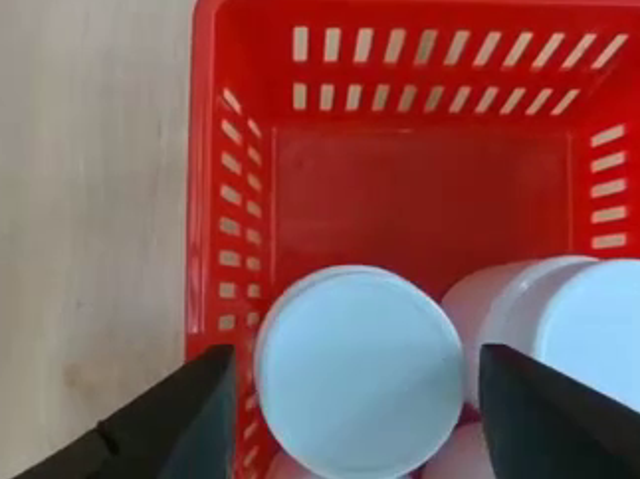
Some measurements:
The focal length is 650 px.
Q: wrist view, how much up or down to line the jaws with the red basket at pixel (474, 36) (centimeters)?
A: 5.4 cm up
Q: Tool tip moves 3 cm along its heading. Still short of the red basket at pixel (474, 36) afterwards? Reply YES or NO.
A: YES
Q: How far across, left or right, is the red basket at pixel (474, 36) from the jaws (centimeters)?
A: 2.4 cm right
